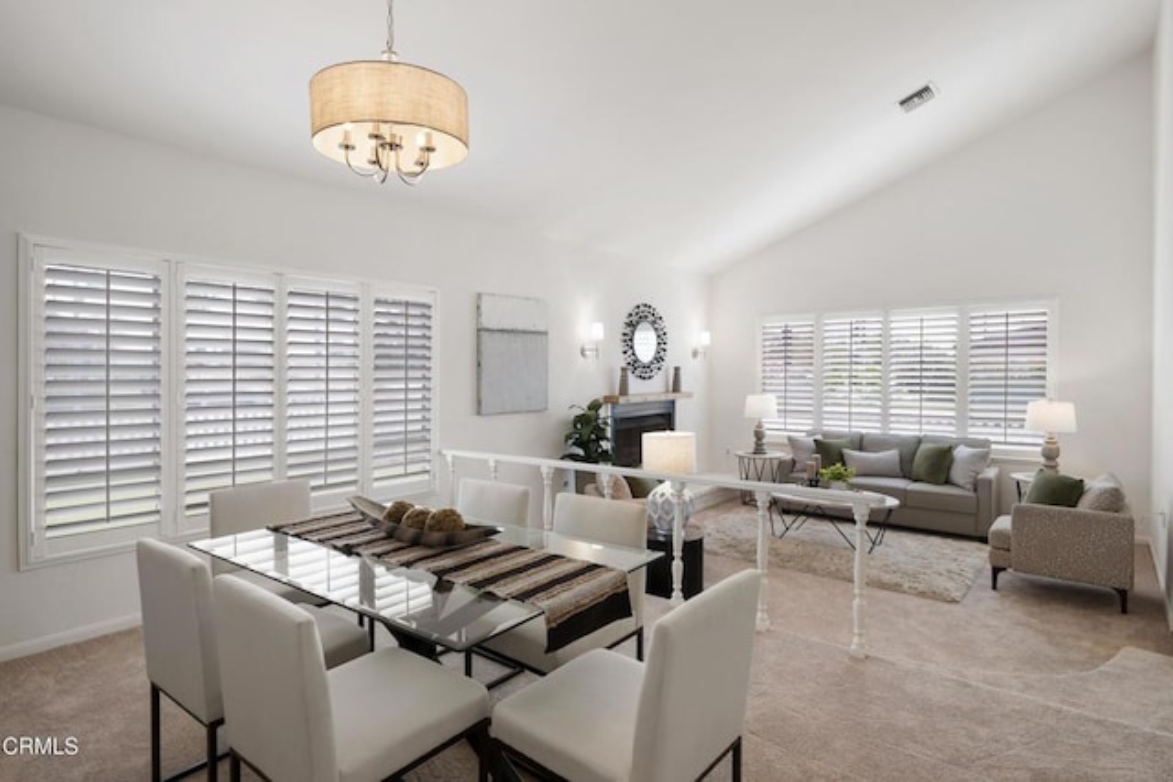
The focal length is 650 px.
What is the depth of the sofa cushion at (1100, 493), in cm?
410.9
